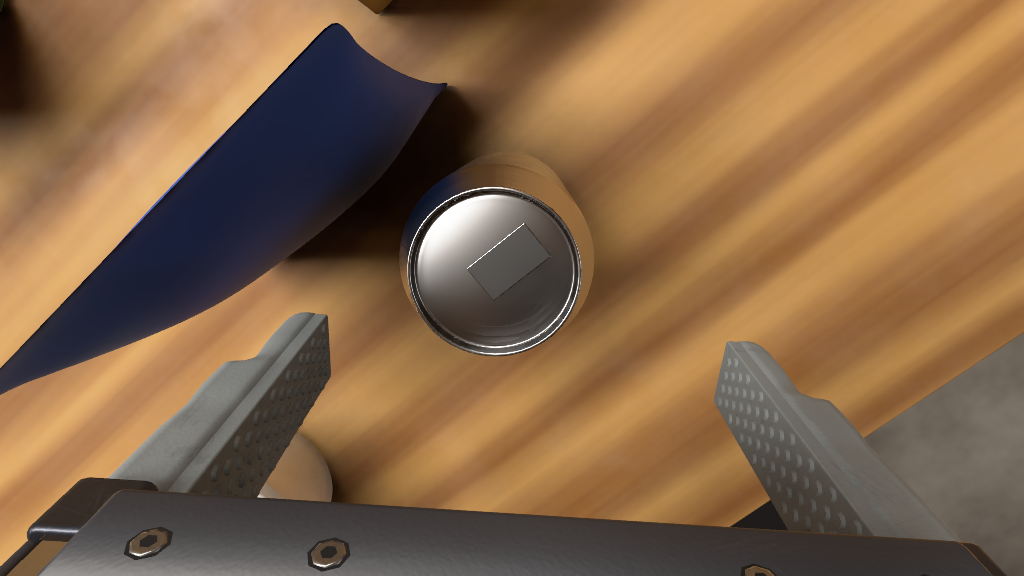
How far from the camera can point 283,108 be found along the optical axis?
0.433 feet

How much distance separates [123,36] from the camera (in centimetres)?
28.7

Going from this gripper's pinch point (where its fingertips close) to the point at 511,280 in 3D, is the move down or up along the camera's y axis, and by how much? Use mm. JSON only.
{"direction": "up", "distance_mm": 22}

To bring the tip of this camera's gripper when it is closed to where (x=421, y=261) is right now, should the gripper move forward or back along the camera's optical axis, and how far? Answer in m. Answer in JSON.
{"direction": "forward", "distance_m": 0.022}

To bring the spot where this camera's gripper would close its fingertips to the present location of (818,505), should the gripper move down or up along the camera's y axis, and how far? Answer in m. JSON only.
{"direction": "down", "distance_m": 0.022}

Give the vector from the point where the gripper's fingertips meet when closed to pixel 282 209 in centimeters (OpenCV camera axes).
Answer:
(-7.1, -4.3, 0.4)

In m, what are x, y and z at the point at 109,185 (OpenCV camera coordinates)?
(-0.218, -0.055, 0.308)

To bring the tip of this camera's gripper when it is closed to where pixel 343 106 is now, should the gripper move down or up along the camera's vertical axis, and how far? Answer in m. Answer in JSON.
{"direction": "up", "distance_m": 0.067}

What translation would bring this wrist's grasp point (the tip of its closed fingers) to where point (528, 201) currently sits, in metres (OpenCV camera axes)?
(0.001, -0.047, 0.016)

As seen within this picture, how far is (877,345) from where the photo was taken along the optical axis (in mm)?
322

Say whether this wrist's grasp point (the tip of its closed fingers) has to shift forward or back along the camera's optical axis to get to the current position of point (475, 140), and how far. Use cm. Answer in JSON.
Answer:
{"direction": "forward", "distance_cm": 13.4}

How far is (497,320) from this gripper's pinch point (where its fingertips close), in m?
0.03

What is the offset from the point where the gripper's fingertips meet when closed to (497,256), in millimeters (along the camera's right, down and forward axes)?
(-8, -30, 20)

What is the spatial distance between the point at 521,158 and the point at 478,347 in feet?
0.29

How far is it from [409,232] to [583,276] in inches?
2.35

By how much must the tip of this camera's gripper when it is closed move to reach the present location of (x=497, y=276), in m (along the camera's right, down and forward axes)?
(-0.009, -0.024, 0.022)

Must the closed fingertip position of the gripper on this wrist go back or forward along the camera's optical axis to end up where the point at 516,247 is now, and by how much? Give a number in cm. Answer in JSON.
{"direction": "forward", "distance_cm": 1.9}

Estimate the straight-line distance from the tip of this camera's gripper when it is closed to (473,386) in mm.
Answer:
179

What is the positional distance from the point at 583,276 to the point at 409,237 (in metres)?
0.06

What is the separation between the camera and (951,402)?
1195 millimetres
